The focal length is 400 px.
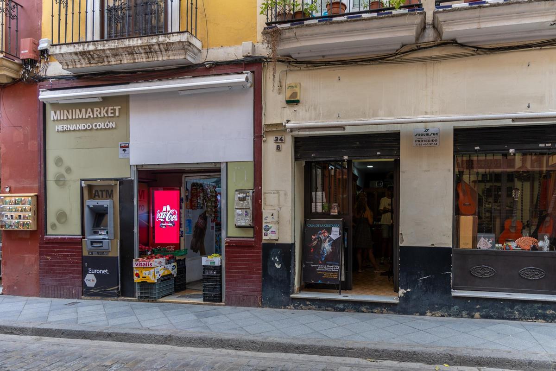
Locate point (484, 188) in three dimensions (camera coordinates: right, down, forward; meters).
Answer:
(3.41, 0.05, 6.61)

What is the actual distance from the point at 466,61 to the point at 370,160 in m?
2.14

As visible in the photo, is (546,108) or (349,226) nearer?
(546,108)

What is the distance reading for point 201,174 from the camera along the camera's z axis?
29.9 feet

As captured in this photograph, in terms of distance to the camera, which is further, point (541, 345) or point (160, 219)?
point (160, 219)

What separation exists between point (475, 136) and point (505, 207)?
4.23ft

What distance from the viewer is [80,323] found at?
6320 mm

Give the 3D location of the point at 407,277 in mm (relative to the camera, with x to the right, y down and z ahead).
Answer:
(2103, 1494, 6504)

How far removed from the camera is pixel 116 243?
307 inches

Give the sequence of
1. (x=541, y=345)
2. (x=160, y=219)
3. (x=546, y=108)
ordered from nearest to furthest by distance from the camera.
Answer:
(x=541, y=345)
(x=546, y=108)
(x=160, y=219)

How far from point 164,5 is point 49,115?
10.7 ft

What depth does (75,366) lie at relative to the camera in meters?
4.88

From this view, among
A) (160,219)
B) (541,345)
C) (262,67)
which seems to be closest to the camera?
(541,345)

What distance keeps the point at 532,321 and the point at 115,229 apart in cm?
736

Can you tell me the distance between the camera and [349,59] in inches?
267

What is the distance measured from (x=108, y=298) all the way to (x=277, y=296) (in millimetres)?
3418

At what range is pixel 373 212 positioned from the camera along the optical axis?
10969mm

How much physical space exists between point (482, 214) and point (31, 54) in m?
9.02

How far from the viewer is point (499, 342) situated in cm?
520

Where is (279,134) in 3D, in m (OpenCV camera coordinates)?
(0.03, -0.89, 7.06)

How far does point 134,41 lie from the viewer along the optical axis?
721cm

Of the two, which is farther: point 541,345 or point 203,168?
point 203,168

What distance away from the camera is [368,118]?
670 centimetres
